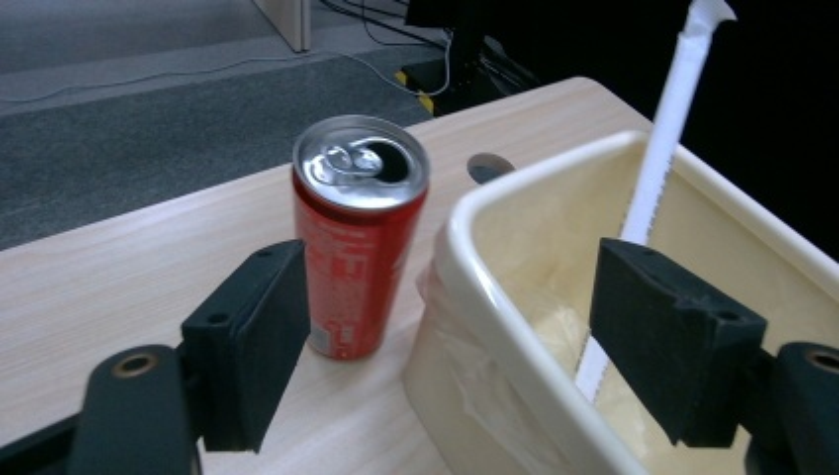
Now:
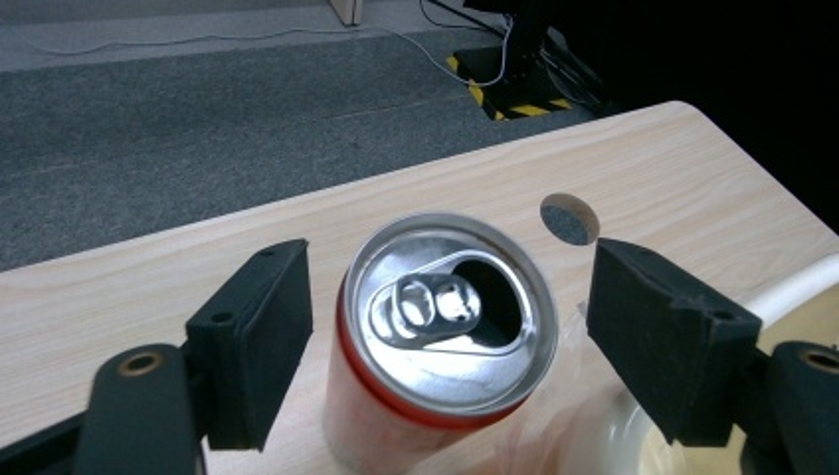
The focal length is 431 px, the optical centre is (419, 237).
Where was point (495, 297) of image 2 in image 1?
[392, 160]
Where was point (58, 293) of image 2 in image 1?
[75, 255]
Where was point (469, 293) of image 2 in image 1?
[375, 157]
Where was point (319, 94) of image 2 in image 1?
[277, 116]
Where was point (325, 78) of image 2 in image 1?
[282, 101]
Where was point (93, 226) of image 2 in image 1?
hidden
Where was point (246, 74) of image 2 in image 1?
[204, 105]
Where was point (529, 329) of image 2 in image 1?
[413, 174]
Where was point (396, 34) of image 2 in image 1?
[345, 56]
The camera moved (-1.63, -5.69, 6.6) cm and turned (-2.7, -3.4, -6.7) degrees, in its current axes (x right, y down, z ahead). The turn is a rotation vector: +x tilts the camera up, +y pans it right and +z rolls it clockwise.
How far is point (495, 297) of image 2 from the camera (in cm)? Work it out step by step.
In image 1: (392, 160)
Lens distortion: small
Without the rotation = (392, 160) rotated by (2.7, 3.4, 6.7) degrees = (428, 138)
Shift in y = 138 - 297 = -159 px
Pixels from centre = 138 - 237 = -99 px
Depth = (focal length * move down - pixels from centre * move ahead) / shift = (431 * (-5.69) - (-99) * 6.6) / (-159) = (-2452.39 - (-653.4)) / (-159) = -1798.99 / (-159) = 11.3 cm
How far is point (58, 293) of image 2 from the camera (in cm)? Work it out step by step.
In image 1: (75, 255)
Lens distortion: small
Without the rotation = (75, 255) rotated by (2.7, 3.4, 6.7) degrees = (116, 197)
Shift in y = 197 - 293 = -96 px
Pixels from centre = 197 - 237 = -40 px
Depth = (focal length * move down - pixels from centre * move ahead) / shift = (431 * (-5.69) - (-40) * 6.6) / (-96) = (-2452.39 - (-264)) / (-96) = -2188.39 / (-96) = 22.8 cm
